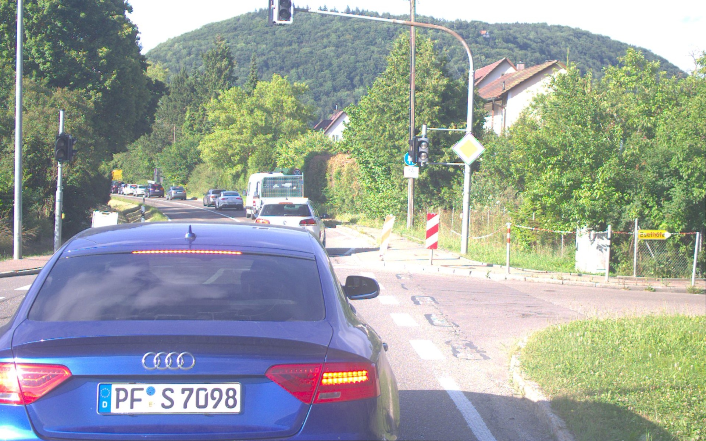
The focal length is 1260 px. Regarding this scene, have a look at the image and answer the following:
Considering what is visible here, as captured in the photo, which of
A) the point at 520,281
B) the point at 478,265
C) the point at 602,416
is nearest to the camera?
the point at 602,416

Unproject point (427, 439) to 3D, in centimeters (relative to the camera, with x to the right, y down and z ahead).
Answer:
(49, 142, 804)

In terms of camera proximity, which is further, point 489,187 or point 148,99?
point 148,99

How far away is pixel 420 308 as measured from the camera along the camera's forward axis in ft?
57.2

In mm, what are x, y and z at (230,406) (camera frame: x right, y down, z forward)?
(-444, 698, 4642)

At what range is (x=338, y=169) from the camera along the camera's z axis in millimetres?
78333

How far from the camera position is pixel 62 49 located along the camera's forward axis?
67581mm

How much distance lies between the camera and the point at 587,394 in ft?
29.9

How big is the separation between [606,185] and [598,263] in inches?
71.9

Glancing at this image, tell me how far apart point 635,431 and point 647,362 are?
312cm

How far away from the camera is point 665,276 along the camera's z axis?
89.5 ft

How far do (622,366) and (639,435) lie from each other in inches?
113

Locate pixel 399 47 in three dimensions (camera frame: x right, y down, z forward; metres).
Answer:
(2.09, -7.24, 54.42)

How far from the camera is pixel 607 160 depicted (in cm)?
2769

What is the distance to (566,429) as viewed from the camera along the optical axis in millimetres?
8233

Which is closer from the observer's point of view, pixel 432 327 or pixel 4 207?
pixel 432 327

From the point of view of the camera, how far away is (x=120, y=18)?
71.2 m

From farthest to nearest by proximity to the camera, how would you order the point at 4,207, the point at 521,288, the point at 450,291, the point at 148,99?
the point at 148,99
the point at 4,207
the point at 521,288
the point at 450,291

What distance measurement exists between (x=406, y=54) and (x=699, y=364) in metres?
43.8

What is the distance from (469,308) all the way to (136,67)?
5559 centimetres

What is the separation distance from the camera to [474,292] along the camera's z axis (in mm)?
20858

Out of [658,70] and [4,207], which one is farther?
[4,207]

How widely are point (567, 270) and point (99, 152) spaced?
23698 millimetres
